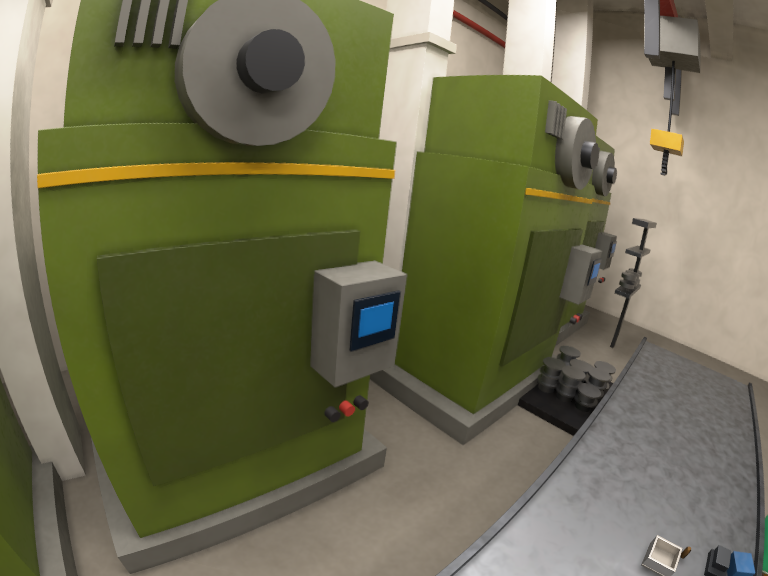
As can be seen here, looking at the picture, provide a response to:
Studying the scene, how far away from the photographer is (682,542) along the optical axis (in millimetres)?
835

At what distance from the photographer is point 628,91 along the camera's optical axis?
4646mm

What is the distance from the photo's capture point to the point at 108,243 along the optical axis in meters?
0.953

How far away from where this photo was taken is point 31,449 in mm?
1479

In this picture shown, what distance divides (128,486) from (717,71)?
7677 millimetres

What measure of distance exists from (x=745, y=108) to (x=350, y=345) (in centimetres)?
637.5

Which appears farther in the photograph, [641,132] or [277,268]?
[641,132]

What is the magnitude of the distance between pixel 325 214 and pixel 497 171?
1273 mm

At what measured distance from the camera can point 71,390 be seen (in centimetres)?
232.5

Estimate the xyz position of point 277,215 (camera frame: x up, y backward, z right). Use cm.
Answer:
(26.8, -134.2, -39.3)

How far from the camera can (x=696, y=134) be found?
13.084 feet

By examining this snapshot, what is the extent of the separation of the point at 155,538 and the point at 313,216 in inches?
67.17

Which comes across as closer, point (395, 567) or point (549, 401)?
point (395, 567)

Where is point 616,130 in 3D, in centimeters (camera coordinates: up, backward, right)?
(256.0, -497.8, 378.0)

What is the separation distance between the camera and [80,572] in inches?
42.06

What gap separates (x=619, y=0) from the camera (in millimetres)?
3953

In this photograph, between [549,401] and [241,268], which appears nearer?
[241,268]

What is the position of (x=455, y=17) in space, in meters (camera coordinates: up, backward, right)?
(3.638, -4.126, 0.962)

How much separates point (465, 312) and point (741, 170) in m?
5.094

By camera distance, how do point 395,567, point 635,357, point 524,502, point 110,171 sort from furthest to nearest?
point 635,357
point 395,567
point 524,502
point 110,171

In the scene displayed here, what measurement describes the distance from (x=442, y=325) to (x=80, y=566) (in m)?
2.825

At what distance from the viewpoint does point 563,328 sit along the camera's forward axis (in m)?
4.373

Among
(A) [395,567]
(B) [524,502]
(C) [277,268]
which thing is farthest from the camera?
(A) [395,567]
